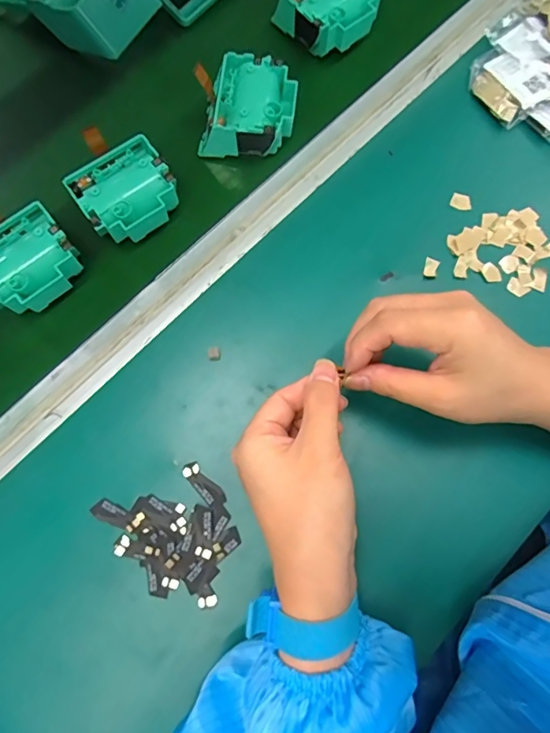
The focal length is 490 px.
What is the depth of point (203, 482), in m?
0.351
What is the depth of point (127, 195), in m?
0.372
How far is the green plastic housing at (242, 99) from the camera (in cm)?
41.0
